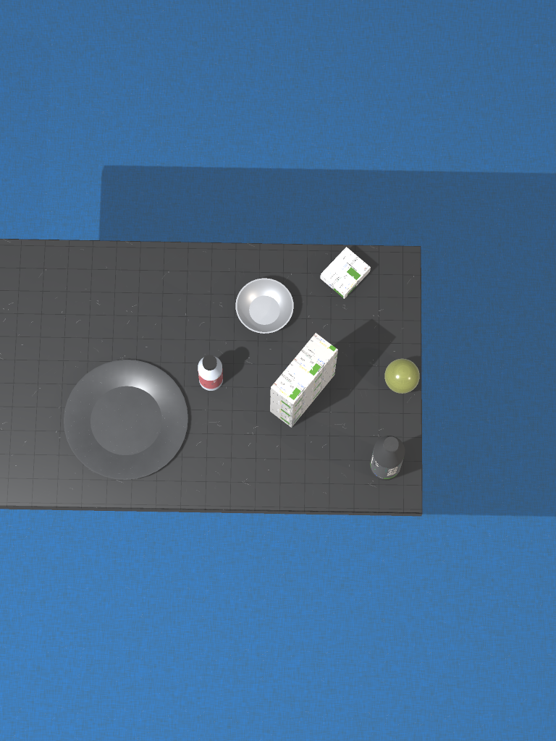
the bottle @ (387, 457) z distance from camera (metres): 3.93
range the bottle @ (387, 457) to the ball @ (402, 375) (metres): 0.22
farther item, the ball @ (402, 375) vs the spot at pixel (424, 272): spot at pixel (424, 272)
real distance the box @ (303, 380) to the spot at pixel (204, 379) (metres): 0.23
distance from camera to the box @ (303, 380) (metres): 3.94
